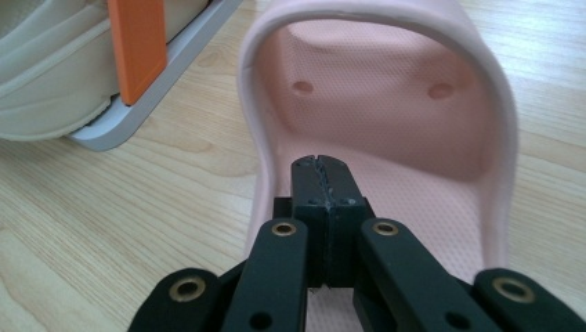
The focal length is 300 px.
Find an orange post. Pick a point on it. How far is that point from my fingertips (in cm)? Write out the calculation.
Where the fingertips would meet: at (316, 183), depth ≈ 11.2 cm
Orange post: at (137, 15), depth ≈ 16.6 cm
Forward = object depth - fingertip depth = 16.6 - 11.2 = 5.4 cm
Right of the fingertips ≈ -9.5 cm
Down from the fingertips ≈ -9.0 cm
Total distance = sqrt(forward^2 + right^2 + down^2) = sqrt(5.4^2 + (-9.5)^2 + (-9.0)^2) = 14.2 cm
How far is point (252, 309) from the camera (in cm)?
5.0
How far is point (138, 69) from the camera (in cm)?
17.8
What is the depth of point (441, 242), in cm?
9.8
